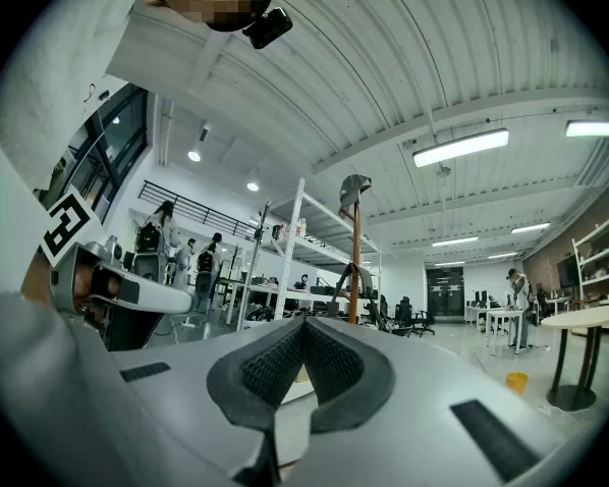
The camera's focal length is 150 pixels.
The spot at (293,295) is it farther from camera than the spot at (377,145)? no
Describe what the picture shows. A fisheye view past dark gripper fingers shows a large white workshop or office with a cap on a wooden stand, shelving, tables, chairs and several people standing around.
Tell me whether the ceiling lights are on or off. They are on.
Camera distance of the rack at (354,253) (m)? 0.70
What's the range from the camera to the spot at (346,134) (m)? 1.65
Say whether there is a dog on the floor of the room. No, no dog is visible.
